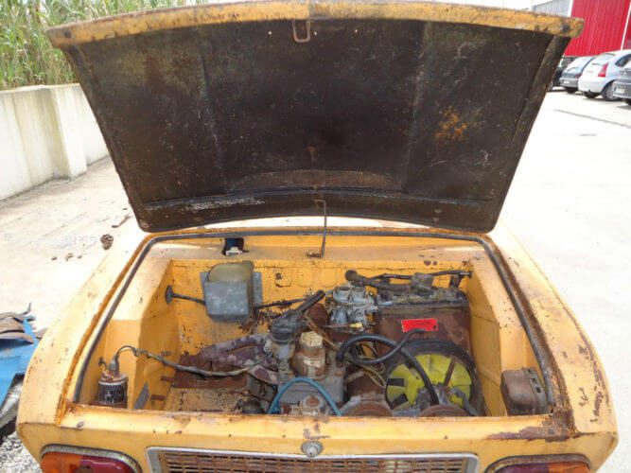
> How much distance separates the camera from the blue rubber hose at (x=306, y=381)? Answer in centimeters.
149.0
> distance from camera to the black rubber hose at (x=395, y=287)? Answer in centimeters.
170.4
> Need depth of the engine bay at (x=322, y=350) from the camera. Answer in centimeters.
154.4
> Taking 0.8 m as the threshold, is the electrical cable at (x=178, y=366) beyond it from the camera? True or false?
True
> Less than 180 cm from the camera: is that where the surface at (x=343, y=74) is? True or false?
True
